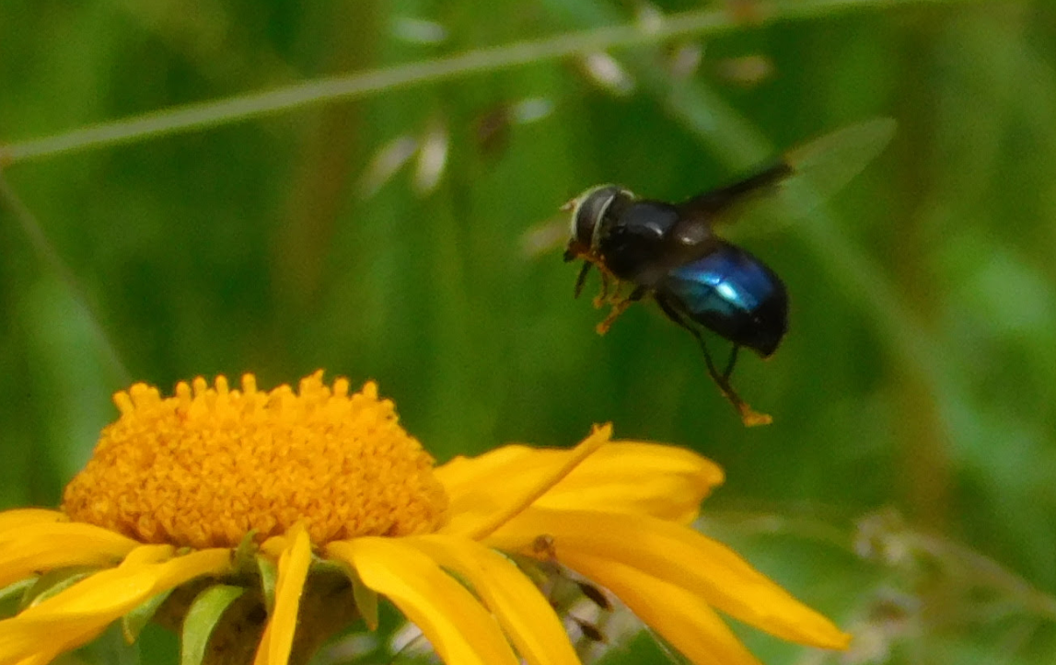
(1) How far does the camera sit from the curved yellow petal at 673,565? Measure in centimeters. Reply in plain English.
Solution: The distance between the lens and the curved yellow petal at 673,565 is 12.0 cm.
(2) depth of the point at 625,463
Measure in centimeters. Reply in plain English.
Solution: The range from the camera to the point at 625,463 is 13.1 cm.
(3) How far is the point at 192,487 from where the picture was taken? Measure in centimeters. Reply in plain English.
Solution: The distance between the lens and the point at 192,487 is 11.9 cm.
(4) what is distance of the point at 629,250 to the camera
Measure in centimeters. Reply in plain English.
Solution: The camera is separated from the point at 629,250 by 13.7 cm.
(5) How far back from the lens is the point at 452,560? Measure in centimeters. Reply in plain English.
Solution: The point at 452,560 lies at roughly 11.4 cm from the camera.
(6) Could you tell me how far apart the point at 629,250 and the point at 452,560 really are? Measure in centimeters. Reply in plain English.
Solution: Measured in 3D, the distance from the point at 629,250 to the point at 452,560 is 2.9 cm.
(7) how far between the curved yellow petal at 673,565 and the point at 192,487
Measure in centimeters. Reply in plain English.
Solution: Going straight from the curved yellow petal at 673,565 to the point at 192,487 covers 2.4 cm.
